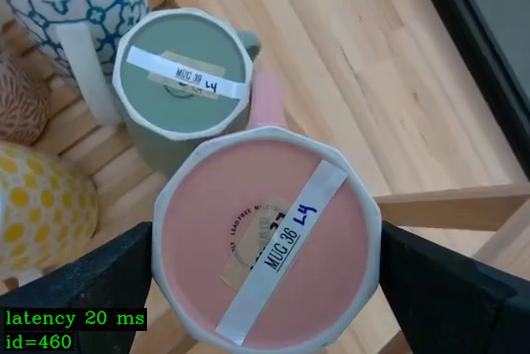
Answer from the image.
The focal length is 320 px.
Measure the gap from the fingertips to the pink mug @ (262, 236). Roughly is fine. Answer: roughly 1 centimetre
